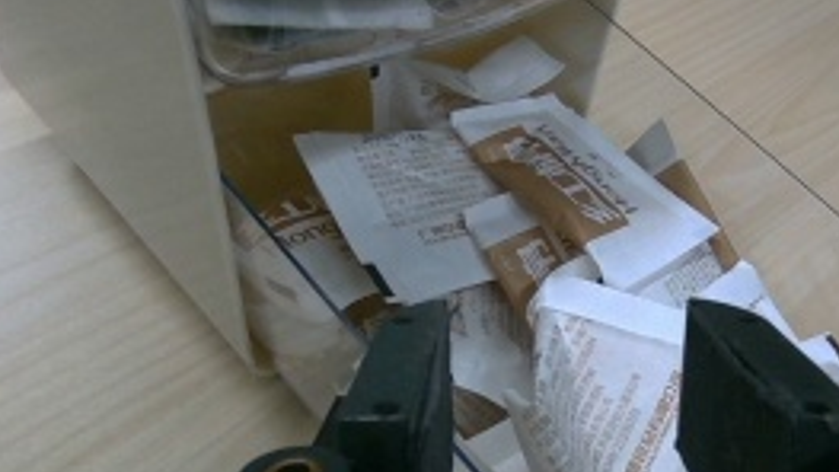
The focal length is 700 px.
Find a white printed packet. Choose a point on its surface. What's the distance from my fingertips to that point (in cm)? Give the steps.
Where the fingertips would meet: pixel (572, 352), depth: about 11.4 cm
White printed packet: pixel (550, 154), depth: about 18.9 cm
Ahead = object depth - fingertip depth = 18.9 - 11.4 = 7.5 cm
Right of the fingertips: about 0.0 cm
Down from the fingertips: about -4.9 cm
Total distance = sqrt(ahead^2 + right^2 + down^2) = sqrt(7.5^2 + 0.0^2 + (-4.9)^2) = 9.0 cm
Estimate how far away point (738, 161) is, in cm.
18.9
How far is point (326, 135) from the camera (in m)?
0.170
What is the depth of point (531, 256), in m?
0.177
